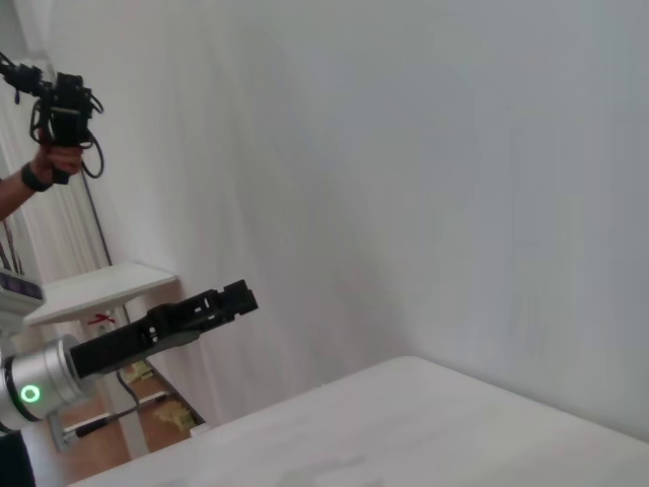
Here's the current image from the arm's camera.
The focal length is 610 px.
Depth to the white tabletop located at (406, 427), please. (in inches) Approx. 24.4 in.
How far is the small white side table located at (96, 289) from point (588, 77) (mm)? Approx. 1817 mm.
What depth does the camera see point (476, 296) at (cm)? Approx. 67.2 cm.
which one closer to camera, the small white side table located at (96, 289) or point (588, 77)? Point (588, 77).
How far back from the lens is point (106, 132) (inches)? Approx. 86.1 in.
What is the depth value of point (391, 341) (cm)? Approx. 85.4 cm.
